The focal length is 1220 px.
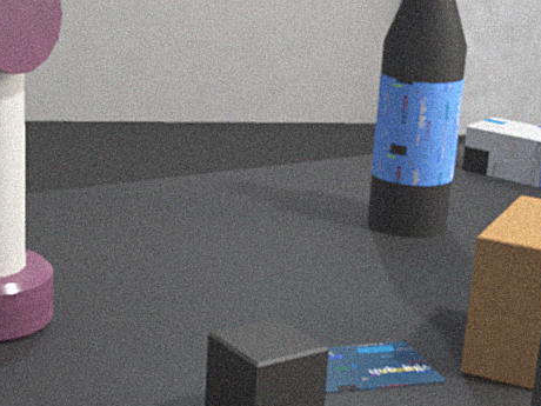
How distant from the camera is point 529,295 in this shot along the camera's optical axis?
0.65 metres

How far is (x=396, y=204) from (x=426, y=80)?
9.3 cm

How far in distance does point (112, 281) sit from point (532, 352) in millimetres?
271

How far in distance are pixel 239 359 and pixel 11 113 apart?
19.1 cm

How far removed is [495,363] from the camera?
67.0cm

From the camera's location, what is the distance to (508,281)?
65.5cm

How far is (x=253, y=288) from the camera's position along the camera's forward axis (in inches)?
30.79

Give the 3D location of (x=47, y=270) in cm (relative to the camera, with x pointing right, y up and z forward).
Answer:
(-12.8, -3.9, 69.8)

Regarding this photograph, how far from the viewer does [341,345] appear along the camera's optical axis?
706 mm

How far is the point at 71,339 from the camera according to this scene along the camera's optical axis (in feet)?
2.26

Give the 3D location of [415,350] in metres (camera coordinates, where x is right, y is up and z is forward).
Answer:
(0.084, -0.085, 0.706)

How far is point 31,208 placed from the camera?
91.1 cm

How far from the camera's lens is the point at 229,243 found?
86.4 cm
